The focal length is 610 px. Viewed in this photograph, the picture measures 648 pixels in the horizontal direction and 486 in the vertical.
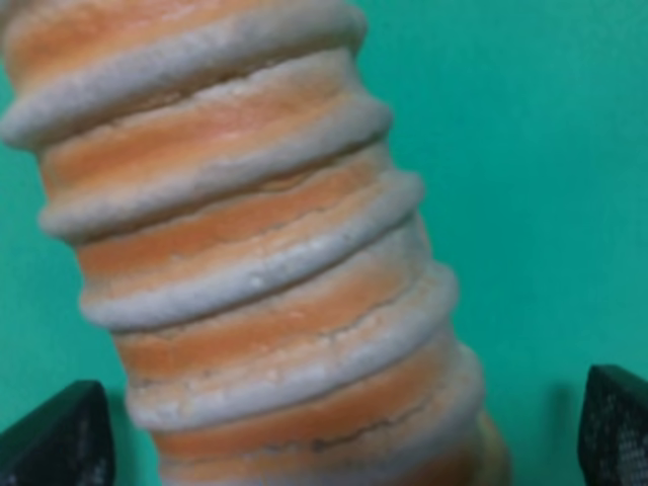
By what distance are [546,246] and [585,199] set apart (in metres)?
0.013

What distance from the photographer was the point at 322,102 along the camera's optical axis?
0.090 meters

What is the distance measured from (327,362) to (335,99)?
3.9 centimetres

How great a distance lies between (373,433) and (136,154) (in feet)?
0.182

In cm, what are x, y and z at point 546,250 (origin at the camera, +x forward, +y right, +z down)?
(13.3, 4.7, 0.1)

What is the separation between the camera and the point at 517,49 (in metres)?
0.124

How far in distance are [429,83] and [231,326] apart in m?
0.064

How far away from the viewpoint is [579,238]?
134mm

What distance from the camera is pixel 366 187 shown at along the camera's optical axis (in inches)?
3.75

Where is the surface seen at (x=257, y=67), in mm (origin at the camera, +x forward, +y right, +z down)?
(86, -10, -25)

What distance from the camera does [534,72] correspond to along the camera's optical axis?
12.5cm

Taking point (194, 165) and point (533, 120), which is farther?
point (533, 120)

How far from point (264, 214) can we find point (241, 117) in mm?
14

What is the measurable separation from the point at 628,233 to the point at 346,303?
7.5cm

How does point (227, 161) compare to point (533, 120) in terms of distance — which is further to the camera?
point (533, 120)

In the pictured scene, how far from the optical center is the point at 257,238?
91 mm

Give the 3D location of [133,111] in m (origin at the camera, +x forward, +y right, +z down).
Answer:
(0.086, -0.027, -0.018)

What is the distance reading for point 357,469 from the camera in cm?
9.7

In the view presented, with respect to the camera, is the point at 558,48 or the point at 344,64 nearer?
the point at 344,64

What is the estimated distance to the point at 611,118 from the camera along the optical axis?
12.9 centimetres

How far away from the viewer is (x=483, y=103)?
0.411 ft
